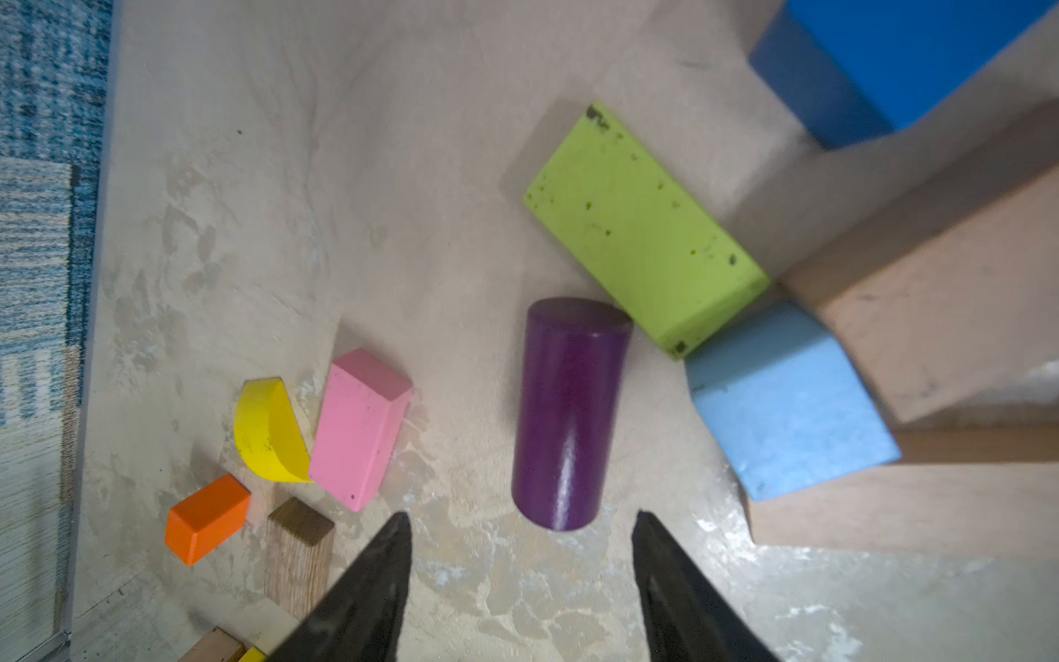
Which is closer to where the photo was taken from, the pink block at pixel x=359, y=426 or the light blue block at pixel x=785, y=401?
The light blue block
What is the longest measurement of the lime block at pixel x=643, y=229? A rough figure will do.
60 mm
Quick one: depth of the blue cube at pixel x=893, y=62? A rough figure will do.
62 mm
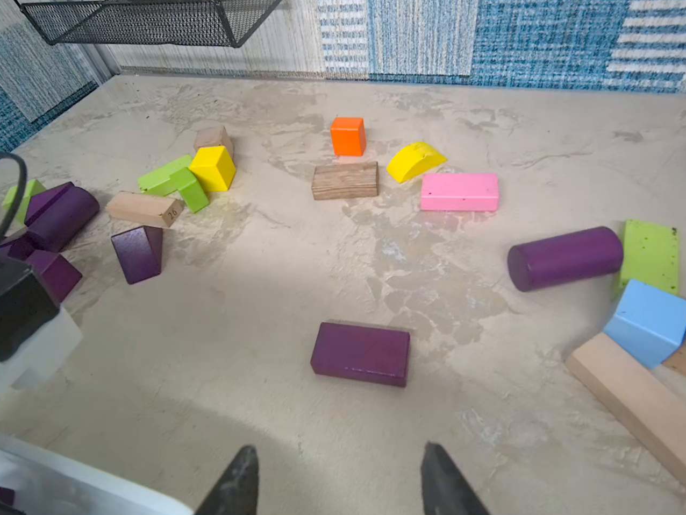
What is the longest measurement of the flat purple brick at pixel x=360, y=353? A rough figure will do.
60 mm
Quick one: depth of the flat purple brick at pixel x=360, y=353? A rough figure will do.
225 mm
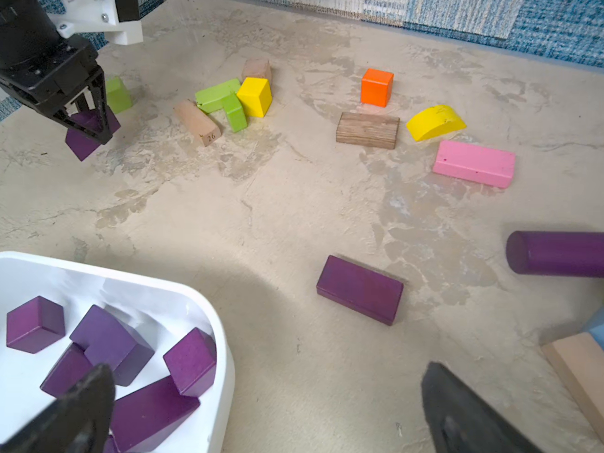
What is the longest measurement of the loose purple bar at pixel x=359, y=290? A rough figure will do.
60 mm
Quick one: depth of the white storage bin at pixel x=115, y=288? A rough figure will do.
237 mm
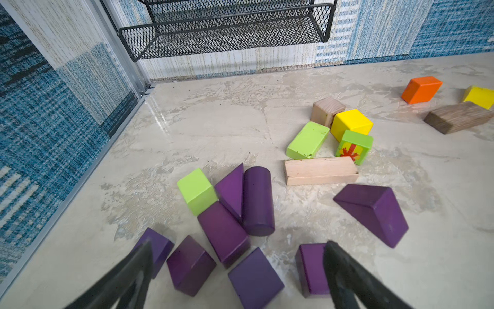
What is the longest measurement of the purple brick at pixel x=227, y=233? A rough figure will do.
58 mm
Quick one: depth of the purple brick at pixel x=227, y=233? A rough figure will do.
155 mm
